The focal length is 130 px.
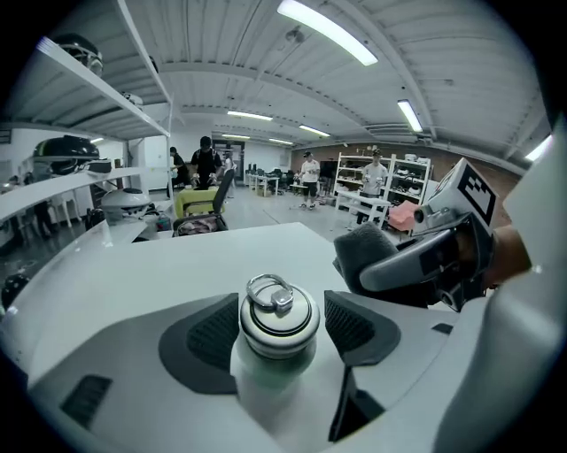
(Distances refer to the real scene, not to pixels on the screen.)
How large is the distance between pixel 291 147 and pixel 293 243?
634.1cm

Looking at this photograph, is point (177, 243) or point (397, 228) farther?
point (397, 228)

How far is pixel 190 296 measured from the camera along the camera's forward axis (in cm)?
21.1

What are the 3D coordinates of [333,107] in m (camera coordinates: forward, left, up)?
(2.426, -1.209, 2.856)

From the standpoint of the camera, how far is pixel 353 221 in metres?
3.063

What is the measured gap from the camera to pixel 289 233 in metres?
0.502

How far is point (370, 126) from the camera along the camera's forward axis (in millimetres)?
2879

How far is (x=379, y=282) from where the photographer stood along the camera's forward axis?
102 mm

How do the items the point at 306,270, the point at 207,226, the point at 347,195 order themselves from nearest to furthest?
the point at 306,270
the point at 207,226
the point at 347,195

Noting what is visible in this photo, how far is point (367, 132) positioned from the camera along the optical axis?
3.320 m

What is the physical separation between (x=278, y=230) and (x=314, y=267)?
0.746 feet

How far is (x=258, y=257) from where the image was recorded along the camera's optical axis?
356 mm

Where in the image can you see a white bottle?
(279, 323)

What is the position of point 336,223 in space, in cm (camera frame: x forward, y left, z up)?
(294.0, -122.7, 9.3)

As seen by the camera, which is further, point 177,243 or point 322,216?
point 322,216

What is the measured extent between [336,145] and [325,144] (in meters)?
0.471

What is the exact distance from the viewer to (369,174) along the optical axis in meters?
1.925

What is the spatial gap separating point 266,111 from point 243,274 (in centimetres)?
472.7
